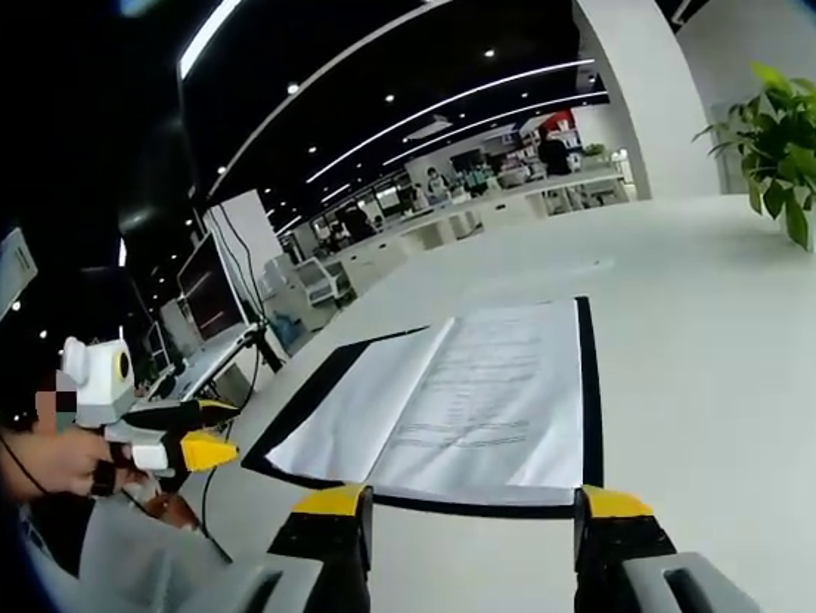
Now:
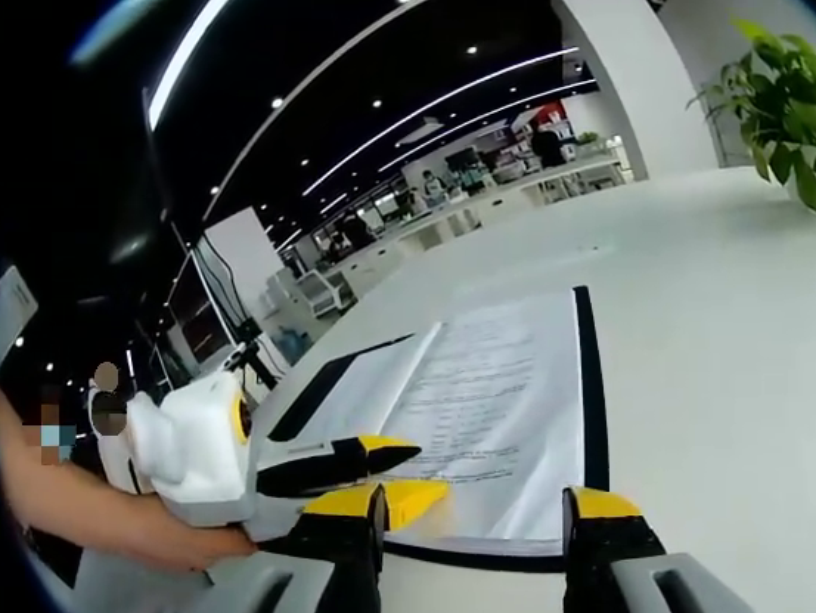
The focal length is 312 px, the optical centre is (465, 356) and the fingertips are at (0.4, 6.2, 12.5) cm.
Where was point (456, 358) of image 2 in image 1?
[470, 348]
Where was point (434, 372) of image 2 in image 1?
[451, 359]
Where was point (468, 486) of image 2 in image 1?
[486, 449]
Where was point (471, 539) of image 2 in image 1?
[485, 492]
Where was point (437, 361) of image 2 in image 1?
[453, 350]
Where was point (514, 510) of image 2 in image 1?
[526, 467]
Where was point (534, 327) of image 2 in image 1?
[540, 328]
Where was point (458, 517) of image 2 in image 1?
[474, 475]
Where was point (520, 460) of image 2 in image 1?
[530, 430]
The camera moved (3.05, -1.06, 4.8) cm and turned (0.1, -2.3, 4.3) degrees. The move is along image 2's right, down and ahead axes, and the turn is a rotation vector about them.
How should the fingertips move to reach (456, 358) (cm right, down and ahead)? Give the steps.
Match in image 1: (470, 348)
Lens distortion: small
Corrected for the turn = (470, 348) rotated by (-0.1, 2.3, -4.3) degrees = (482, 348)
Shift in x = 482 - 456 = 26 px
Pixels from centre = 482 - 465 = 17 px
Depth = (focal length * move right - pixels from centre * move ahead) / shift = (312 * 3.05 - 17 * 4.8) / 26 = (951.6 - 81.6) / 26 = 870 / 26 = 33.5 cm
Right of the camera = (x - centre x) * depth / focal length = (456 - 465) * 33.5 / 312 = -1.0 cm
Down from the camera = (y - centre y) * depth / focal length = (358 - 356) * 33.5 / 312 = 0.2 cm
From the fingertips = (right, down, depth) - fingertips = (-1.0, 0.2, 33.5) - (0.4, 6.2, 12.5) = (-1.4, -6.0, 21.0) cm
Between the fingers? no
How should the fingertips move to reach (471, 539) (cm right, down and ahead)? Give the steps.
Match in image 1: (485, 492)
Lens distortion: too large to triangulate
Estimated depth: about 15.5 cm
Right of the camera: about 0.3 cm
Down from the camera: about 10.4 cm
From the fingertips = (right, down, depth) - fingertips = (0.3, 10.4, 15.5) - (0.4, 6.2, 12.5) = (-0.1, 4.2, 3.0) cm
Between the fingers? no
